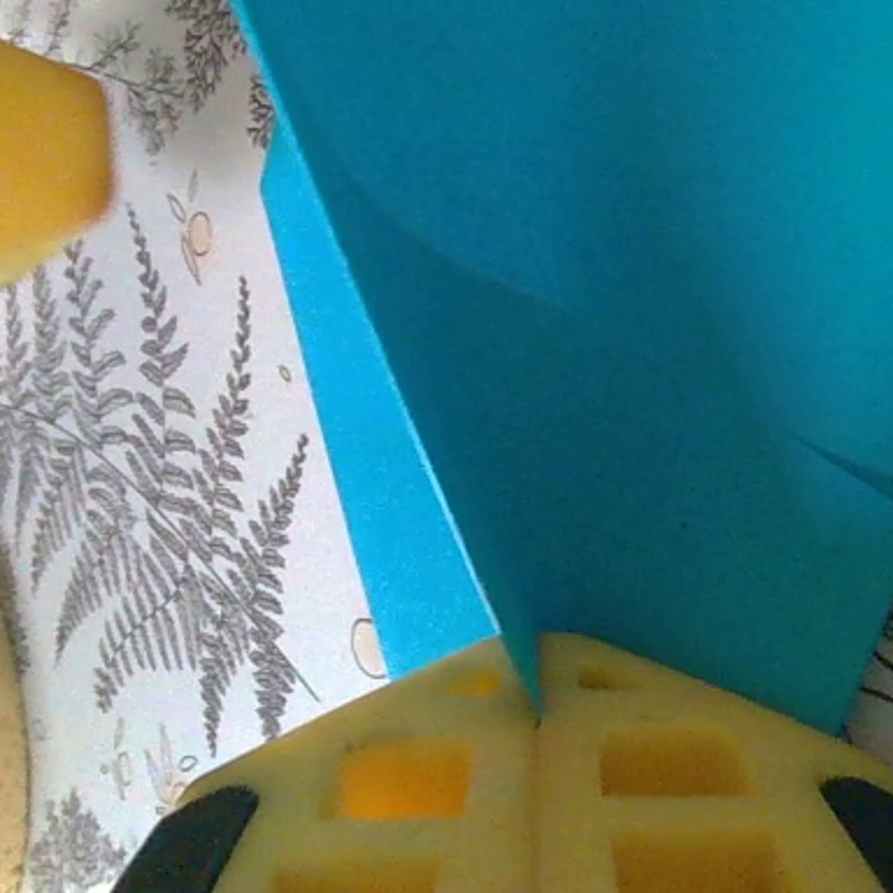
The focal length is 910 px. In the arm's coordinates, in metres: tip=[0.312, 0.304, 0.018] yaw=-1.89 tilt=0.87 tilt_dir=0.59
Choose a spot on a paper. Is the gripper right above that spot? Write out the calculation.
Paper: at (705, 126)
Spot straight below the gripper: (569, 668)
Gap right in the picture ≈ 0.024 m
Gap up in the picture ≈ 0.051 m
Picture right, in the arm's axes = (cos(yaw), sin(yaw)) = (cos(-1.89), sin(-1.89)) = (-0.314, -0.949)
Picture up, in the arm's axes = (-sin(yaw), cos(yaw)) = (0.949, -0.314)
Move = gap right * picture right + gap up * picture up = 0.024 * (-0.314, -0.949) + 0.051 * (0.949, -0.314) = (0.041, -0.039) m
New position = tip + move = (0.312, 0.304) + (0.041, -0.039) = (0.353, 0.265) m
Distance to move = sqrt(0.041^2 + (-0.039)^2) = 0.057 m
Lined up (within 0.02 m)? 0.057 >= 0.02, so no
